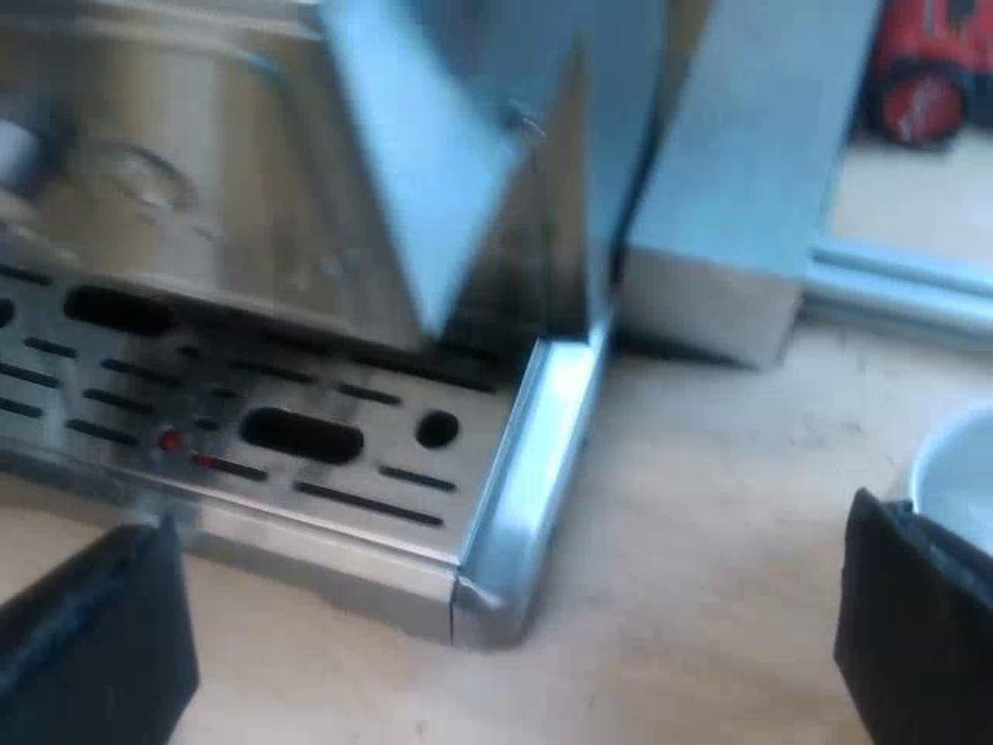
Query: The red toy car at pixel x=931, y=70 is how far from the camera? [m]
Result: ~0.462 metres
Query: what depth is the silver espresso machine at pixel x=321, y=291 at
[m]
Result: ~0.213 metres
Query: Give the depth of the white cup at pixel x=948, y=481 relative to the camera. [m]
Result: ~0.388 metres
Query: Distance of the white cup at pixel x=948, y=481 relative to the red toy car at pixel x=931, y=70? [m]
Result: ~0.207 metres
